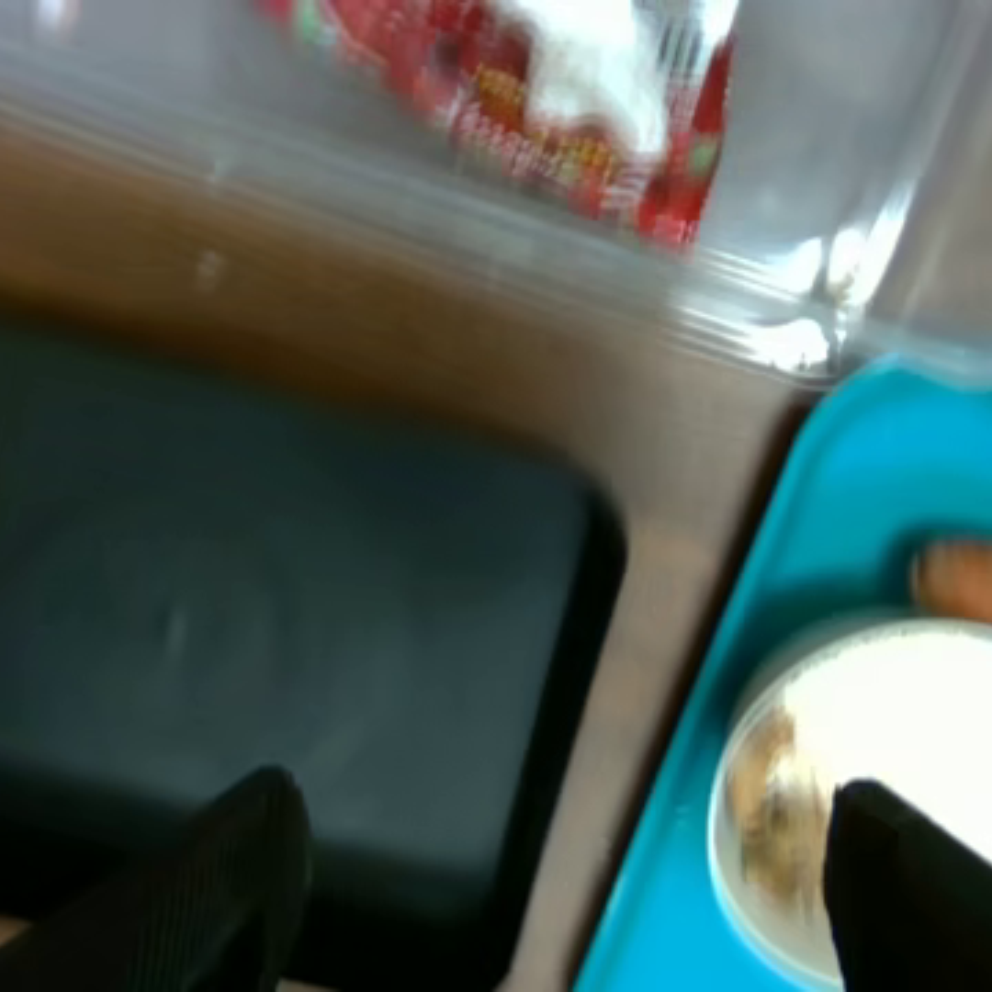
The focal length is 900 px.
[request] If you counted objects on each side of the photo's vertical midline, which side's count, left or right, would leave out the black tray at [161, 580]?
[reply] right
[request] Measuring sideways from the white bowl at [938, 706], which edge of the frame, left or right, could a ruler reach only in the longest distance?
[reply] left
